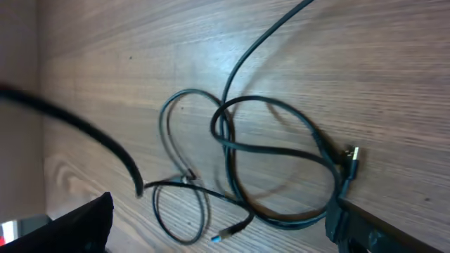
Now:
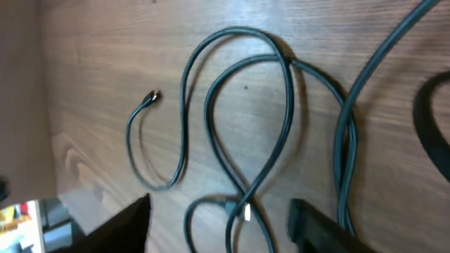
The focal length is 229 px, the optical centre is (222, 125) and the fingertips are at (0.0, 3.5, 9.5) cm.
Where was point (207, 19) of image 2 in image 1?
[162, 70]
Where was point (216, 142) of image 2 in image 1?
[170, 142]
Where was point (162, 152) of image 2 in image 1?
[138, 155]
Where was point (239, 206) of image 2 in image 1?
[181, 179]
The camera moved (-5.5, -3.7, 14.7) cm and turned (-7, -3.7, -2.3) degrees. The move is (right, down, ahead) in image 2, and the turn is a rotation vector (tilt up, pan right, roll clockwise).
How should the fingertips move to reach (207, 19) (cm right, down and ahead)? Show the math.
Match in image 1: (162, 70)
Lens distortion: small
Without the rotation = (162, 70) rotated by (7, 3.7, 2.3) degrees = (178, 38)
Shift in x = 178 - 207 = -29 px
Pixels from centre = 178 - 222 = -44 px
Depth = (focal length * move right - pixels from centre * move ahead) / shift = (229 * (-5.5) - (-44) * 14.7) / (-29) = (-1259.5 - (-646.8)) / (-29) = -612.7 / (-29) = 21.1 cm
Right of the camera ~ -1.5 cm
Down from the camera ~ -9.9 cm
From the fingertips = (right, down, depth) - fingertips = (-1.5, -9.9, 21.1) - (0.0, 3.5, 9.5) = (-1.5, -13.4, 11.6) cm
Between the fingers? no
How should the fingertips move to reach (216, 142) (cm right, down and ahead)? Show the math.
Match in image 1: (170, 142)
Lens distortion: small
Without the rotation = (170, 142) rotated by (7, 3.7, 2.3) degrees = (185, 112)
Shift in x = 185 - 216 = -31 px
Pixels from centre = 185 - 222 = -37 px
Depth = (focal length * move right - pixels from centre * move ahead) / shift = (229 * (-5.5) - (-37) * 14.7) / (-31) = (-1259.5 - (-543.9)) / (-31) = -715.6 / (-31) = 23.1 cm
Right of the camera = (x - centre x) * depth / focal length = (216 - 222) * 23.1 / 229 = -0.6 cm
Down from the camera = (y - centre y) * depth / focal length = (142 - 125) * 23.1 / 229 = 1.7 cm
From the fingertips = (right, down, depth) - fingertips = (-0.6, 1.7, 23.1) - (0.0, 3.5, 9.5) = (-0.6, -1.8, 13.6) cm
Between the fingers? no
